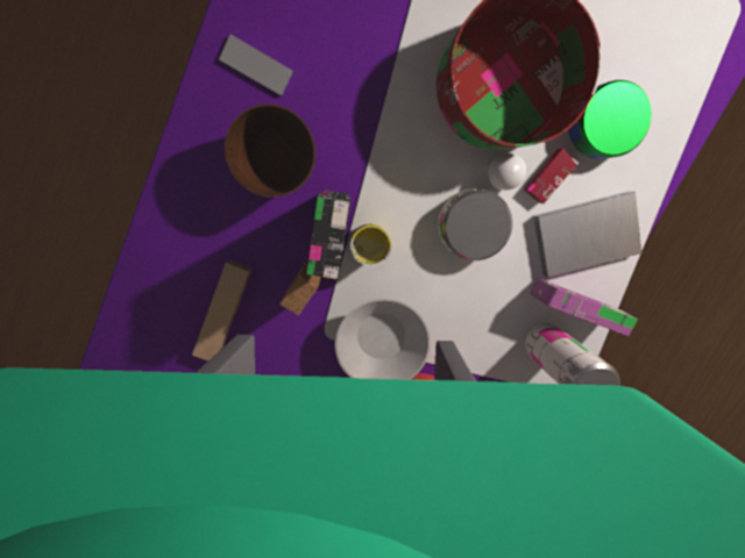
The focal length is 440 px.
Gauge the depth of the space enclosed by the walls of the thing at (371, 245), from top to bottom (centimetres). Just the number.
4.2
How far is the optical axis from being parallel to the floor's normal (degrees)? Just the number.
14
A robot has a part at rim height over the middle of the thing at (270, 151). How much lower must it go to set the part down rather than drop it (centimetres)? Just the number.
6.4
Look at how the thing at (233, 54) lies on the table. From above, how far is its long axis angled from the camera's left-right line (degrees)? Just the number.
29
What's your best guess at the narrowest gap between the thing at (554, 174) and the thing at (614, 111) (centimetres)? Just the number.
1.3
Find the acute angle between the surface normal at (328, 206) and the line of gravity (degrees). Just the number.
0
